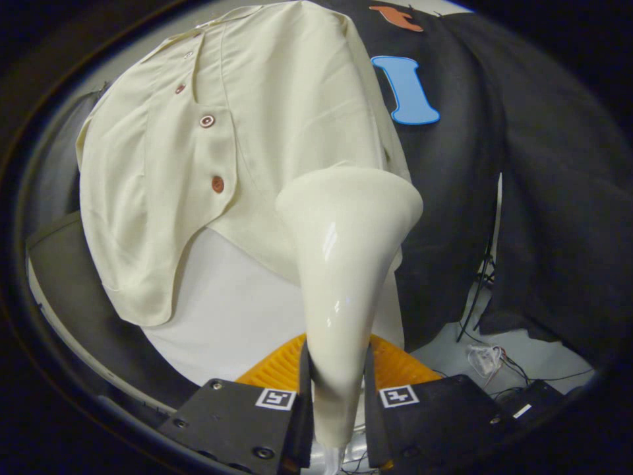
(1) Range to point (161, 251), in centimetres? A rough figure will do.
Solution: 17cm
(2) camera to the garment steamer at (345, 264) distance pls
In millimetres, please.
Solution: 111mm
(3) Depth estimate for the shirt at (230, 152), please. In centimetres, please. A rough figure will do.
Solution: 16cm
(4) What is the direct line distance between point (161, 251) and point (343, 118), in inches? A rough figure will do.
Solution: 9in
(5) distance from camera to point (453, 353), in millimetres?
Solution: 930mm
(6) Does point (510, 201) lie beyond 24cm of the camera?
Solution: Yes
